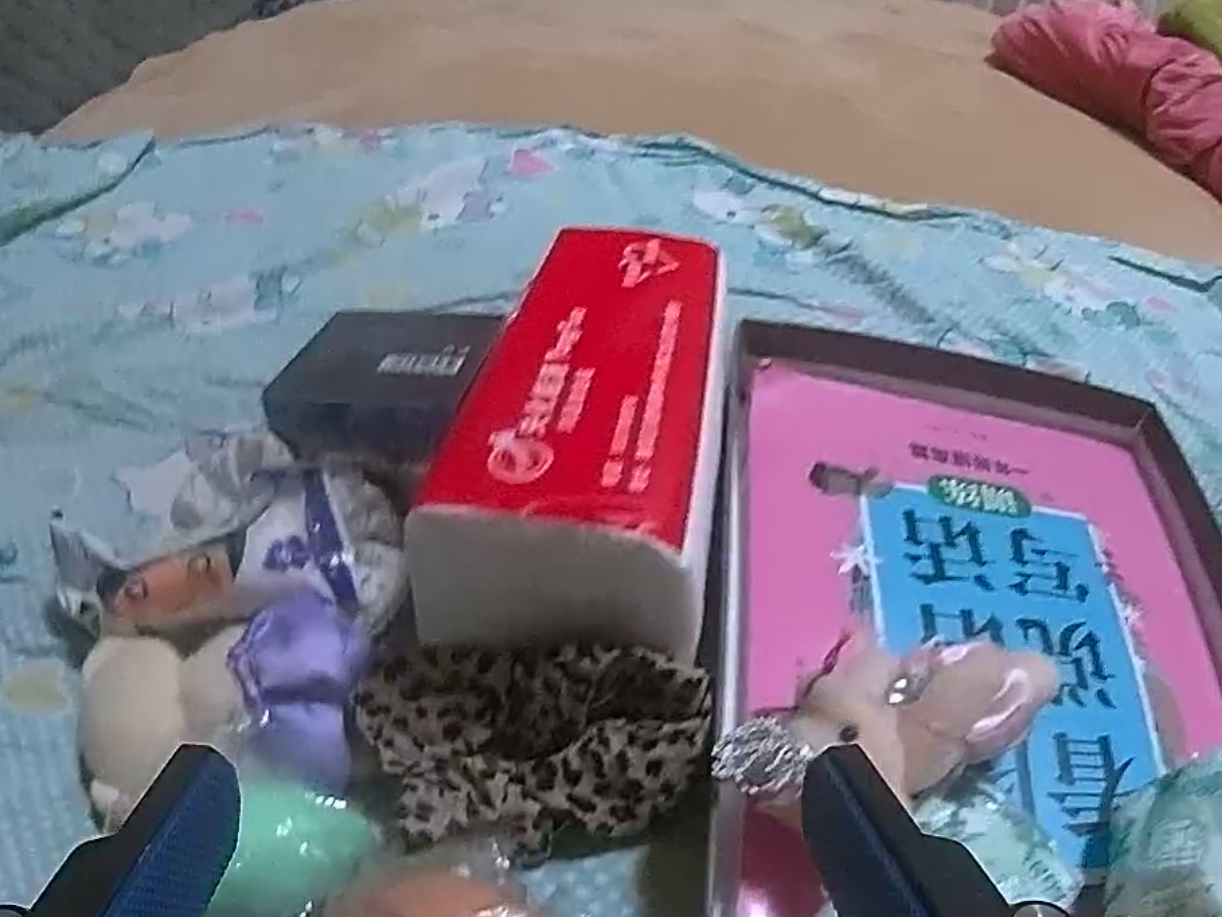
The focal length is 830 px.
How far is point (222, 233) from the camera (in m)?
0.514
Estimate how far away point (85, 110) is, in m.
0.775
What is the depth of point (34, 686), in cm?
26.3
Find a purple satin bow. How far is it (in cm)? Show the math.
Location: (300, 656)
Opposite edges: (233, 676), (349, 697)
Size in pixels = √((349 − 233)² + (697 − 676)²) = 118 px
Actual size ≈ 3.5 cm
Depth = focal length × actual size / size in pixels = 830 × 3.5 / 118 = 24.6 cm
